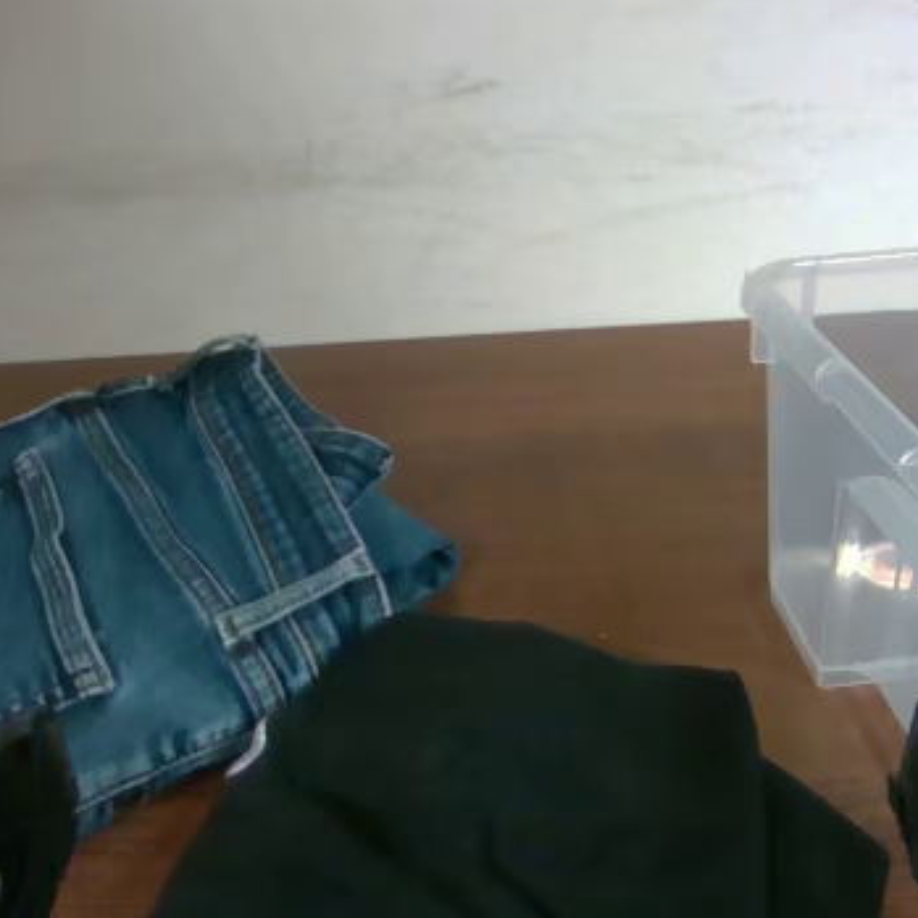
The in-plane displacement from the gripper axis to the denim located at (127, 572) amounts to 5.7 inches left and 4.7 inches down.
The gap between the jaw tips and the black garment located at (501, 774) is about 6.6 inches.
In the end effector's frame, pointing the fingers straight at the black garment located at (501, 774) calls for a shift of 0.1 inches right and 4.9 inches down.
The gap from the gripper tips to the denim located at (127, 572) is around 11.0 inches.
